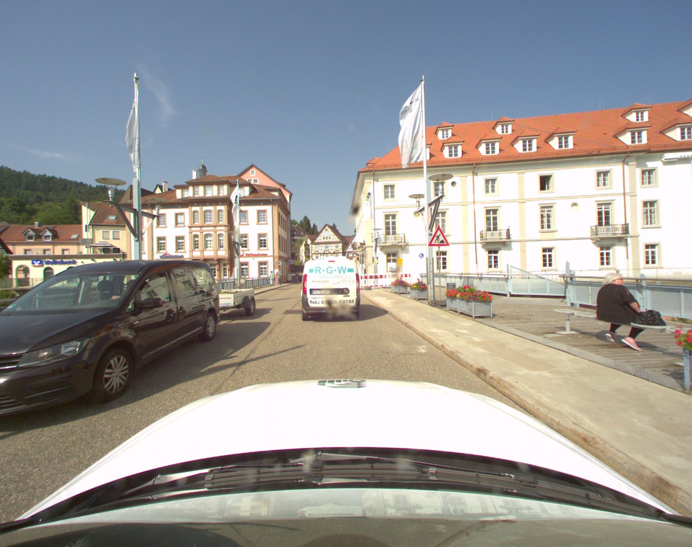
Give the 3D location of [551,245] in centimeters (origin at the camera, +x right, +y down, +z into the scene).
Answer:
(1779, -243, 2604)

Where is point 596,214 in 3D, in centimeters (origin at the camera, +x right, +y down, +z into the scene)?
(2118, -495, 2558)

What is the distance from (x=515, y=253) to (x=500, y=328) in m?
23.0

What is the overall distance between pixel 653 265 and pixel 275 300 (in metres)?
31.1

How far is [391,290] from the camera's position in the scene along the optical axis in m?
17.9

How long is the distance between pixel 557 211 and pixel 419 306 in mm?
22578

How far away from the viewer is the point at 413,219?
27.3 metres

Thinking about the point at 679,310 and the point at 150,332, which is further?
the point at 679,310

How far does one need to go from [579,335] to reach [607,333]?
0.65 metres

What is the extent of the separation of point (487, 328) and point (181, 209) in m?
39.4

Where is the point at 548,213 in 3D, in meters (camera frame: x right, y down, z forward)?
(17.64, -5.20, 26.23)

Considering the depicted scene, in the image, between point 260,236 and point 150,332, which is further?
point 260,236

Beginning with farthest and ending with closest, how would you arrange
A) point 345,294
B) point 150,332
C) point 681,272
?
1. point 681,272
2. point 345,294
3. point 150,332

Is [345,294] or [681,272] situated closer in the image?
[345,294]

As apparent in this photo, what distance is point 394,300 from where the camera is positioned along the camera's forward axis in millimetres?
13342

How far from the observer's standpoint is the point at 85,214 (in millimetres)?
49766

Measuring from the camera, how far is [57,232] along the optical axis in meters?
62.1

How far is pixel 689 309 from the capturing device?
680 cm

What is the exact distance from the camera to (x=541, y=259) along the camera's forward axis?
2616cm

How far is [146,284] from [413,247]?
24.3m

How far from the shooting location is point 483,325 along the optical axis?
7169 mm

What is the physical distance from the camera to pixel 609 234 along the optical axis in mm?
25418

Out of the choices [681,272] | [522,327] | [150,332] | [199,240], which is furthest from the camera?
[199,240]
